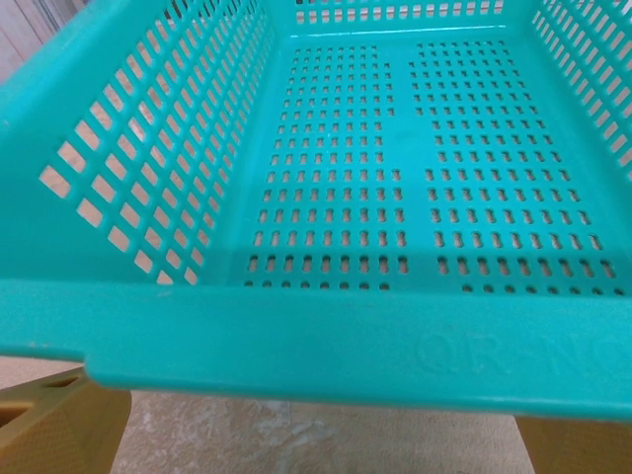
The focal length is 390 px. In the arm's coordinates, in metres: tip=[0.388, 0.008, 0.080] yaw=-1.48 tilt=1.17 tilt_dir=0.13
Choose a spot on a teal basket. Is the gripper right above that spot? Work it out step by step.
Teal basket: at (350, 201)
Going straight down, the gripper lands at: (315, 375)
Gap right in the picture: about 0.014 m
Gap up in the picture: about 0.114 m
Picture right, in the arm's axes = (cos(yaw), sin(yaw)) = (cos(-1.48), sin(-1.48)) = (0.091, -0.996)
Picture up, in the arm's axes = (-sin(yaw), cos(yaw)) = (0.996, 0.091)
Move = gap right * picture right + gap up * picture up = 0.014 * (0.091, -0.996) + 0.114 * (0.996, 0.091) = (0.115, -0.004) m
New position = tip + move = (0.388, 0.008) + (0.115, -0.004) = (0.503, 0.004) m
Distance to move = sqrt(0.115^2 + (-0.004)^2) = 0.115 m
Lined up (within 0.02 m)? 0.115 >= 0.02, so no
